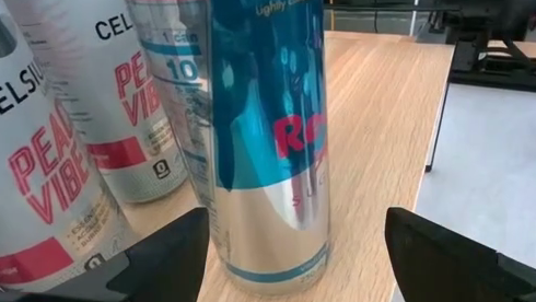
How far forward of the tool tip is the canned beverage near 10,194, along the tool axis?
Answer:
0.8 centimetres.
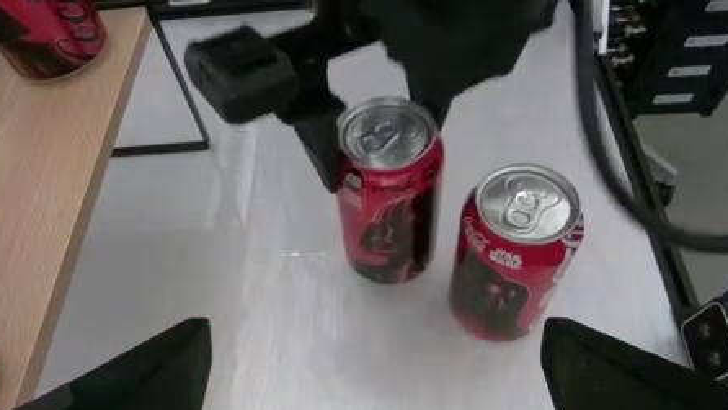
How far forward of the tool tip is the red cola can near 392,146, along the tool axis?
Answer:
18.9 centimetres.
